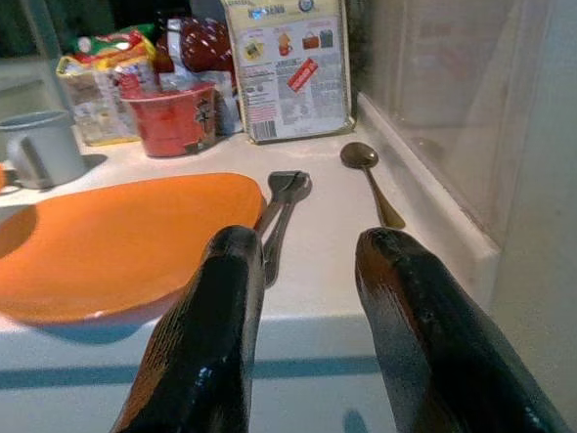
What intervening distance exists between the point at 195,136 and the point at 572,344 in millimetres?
448

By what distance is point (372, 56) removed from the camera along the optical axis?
1.582 ft

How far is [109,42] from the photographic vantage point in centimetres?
65.8

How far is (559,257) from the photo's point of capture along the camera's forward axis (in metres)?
0.20

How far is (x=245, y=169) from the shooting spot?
0.47 meters

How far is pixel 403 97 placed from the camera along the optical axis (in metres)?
0.37

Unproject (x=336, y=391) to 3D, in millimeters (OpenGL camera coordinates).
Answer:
(33, -121, -276)

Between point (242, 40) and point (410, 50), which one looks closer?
point (410, 50)

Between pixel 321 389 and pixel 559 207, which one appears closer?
pixel 559 207

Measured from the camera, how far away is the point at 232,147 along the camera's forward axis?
549 millimetres

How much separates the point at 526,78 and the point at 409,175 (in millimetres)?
165

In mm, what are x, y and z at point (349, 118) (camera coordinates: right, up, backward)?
(81, 131, -527)

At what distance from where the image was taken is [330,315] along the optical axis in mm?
230

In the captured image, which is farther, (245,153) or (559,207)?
(245,153)

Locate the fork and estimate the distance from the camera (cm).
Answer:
(283, 184), 37.2 cm

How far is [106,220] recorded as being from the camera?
361 mm

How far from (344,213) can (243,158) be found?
0.680 feet

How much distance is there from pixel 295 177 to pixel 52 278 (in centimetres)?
22.0
